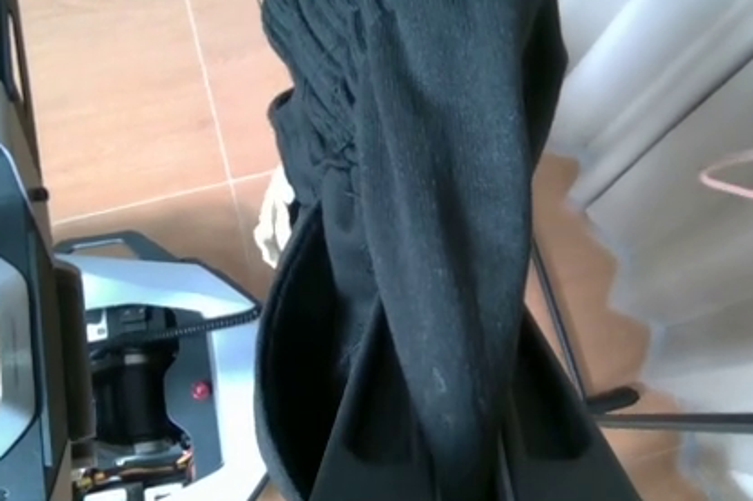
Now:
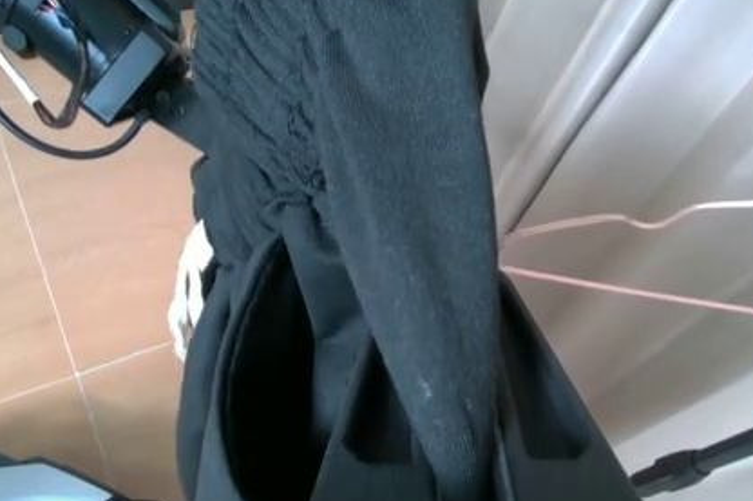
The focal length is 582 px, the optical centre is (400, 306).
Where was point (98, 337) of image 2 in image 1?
[252, 146]
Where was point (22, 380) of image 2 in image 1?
[183, 180]
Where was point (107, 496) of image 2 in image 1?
[250, 305]
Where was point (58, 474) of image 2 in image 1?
[210, 277]
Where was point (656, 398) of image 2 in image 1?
out of view
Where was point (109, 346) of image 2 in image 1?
[261, 157]
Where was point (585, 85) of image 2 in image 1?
out of view
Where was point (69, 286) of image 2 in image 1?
[228, 90]
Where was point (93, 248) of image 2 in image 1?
[251, 52]
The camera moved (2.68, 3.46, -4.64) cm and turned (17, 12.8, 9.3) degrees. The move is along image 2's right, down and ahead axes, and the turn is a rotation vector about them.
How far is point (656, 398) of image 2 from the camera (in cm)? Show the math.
In image 1: out of view, so can't triangulate
Estimated depth: about 94.7 cm
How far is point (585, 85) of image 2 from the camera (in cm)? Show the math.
In image 1: out of view, so can't triangulate
Estimated depth: about 82.5 cm
